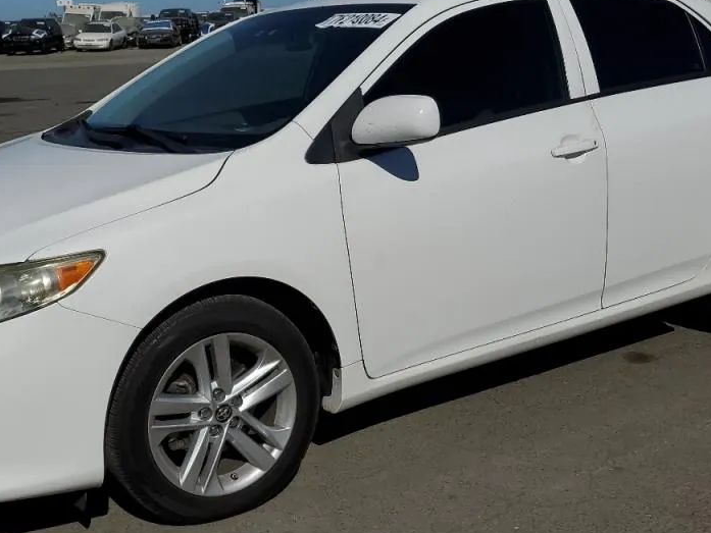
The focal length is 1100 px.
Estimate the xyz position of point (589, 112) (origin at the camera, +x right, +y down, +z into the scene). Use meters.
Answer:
(0.92, -0.61, 4.42)

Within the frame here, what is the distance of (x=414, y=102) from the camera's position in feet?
12.0

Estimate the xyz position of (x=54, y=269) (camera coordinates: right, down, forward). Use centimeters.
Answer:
(-88, 1, 318)

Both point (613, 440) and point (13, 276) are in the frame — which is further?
point (613, 440)

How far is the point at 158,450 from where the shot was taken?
342 centimetres

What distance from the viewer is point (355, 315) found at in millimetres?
3760

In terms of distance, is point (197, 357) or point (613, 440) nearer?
point (197, 357)

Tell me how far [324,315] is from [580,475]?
1083mm

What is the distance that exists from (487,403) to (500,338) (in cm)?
48

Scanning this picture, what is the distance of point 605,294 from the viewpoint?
4.54 meters

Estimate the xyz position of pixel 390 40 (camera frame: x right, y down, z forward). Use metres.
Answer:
(0.13, -0.83, 4.03)

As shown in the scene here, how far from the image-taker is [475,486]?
3849 mm

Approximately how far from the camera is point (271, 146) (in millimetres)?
3663

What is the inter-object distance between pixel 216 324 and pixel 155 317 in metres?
0.20

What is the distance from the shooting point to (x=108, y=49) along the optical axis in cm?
5261

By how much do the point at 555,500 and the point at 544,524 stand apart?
182 mm

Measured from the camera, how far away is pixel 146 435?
3.36 metres

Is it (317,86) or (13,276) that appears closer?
(13,276)

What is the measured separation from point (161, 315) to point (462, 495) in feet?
4.00

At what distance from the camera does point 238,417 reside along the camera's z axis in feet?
11.7

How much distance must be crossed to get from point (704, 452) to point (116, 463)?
2132mm
